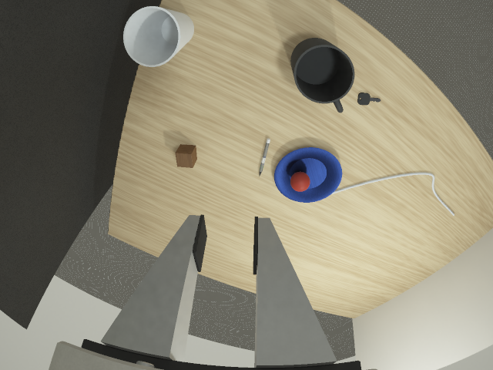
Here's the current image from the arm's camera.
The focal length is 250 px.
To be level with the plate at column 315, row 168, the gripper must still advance 36 centimeters.
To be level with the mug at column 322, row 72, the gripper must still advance 36 centimeters.
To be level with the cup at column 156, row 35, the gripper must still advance 36 centimeters.
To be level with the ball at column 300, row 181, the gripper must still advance 32 centimeters.
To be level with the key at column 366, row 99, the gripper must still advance 35 centimeters.
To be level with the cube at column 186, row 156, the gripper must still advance 35 centimeters.
